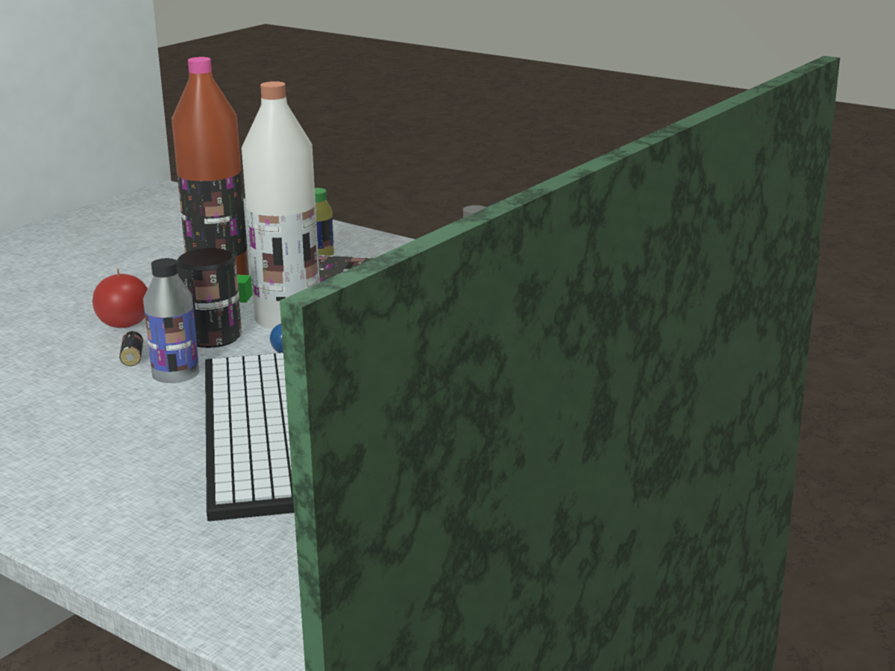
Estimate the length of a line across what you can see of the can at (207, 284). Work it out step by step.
Physical size ~ 12.6 cm
Endpoints: (204, 248), (213, 347)
Apparent size = sqrt((213 - 204)**2 + (347 - 248)**2) = 99 px
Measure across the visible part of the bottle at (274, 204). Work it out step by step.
Physical size ~ 8.7 cm
Endpoints: (246, 207), (315, 201)
Apparent size = sqrt((315 - 246)**2 + (207 - 201)**2) = 69 px
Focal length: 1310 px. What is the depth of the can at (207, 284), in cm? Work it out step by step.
Depth = focal length * physical size / apparent size = 1310 * 12.6 / 99 = 166.7 cm
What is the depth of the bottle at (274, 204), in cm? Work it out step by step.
Depth = focal length * physical size / apparent size = 1310 * 8.7 / 69 = 165.2 cm
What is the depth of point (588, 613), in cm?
132.5
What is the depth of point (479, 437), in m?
1.07
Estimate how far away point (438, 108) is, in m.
5.84
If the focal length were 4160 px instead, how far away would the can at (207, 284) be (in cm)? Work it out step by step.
Depth = focal length * physical size / apparent size = 4160 * 12.6 / 99 = 529.5 cm
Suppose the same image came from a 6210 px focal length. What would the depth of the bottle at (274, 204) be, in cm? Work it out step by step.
Depth = focal length * physical size / apparent size = 6210 * 8.7 / 69 = 783.0 cm
